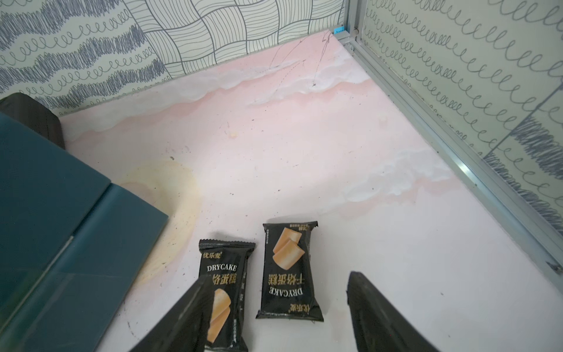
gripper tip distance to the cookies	8 cm
